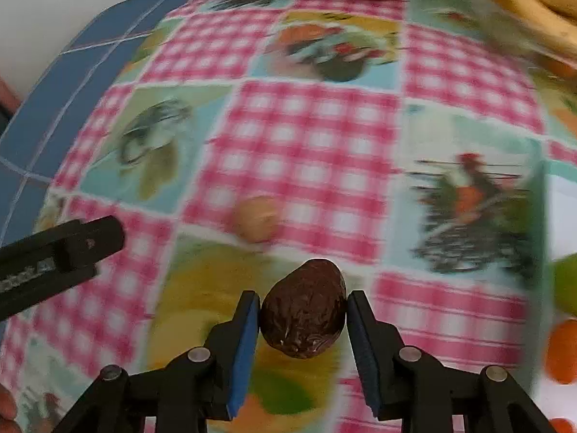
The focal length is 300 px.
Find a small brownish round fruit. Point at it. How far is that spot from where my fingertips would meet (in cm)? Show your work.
Where the fingertips would meet: pixel (302, 304), depth ≈ 12.9 cm
Small brownish round fruit: pixel (255, 218), depth ≈ 15.1 cm
Forward = object depth − fingertip depth = 15.1 − 12.9 = 2.2 cm
Right of the fingertips ≈ -2.4 cm
Down from the fingertips ≈ -3.9 cm
Straight-line distance = √(forward² + right² + down²) = √(2.2² + (-2.4)² + (-3.9)²) = 5.1 cm
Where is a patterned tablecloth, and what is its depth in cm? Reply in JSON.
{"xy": [315, 142], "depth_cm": 18.8}
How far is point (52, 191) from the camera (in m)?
0.21
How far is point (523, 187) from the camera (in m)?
0.16
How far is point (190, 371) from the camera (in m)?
0.07
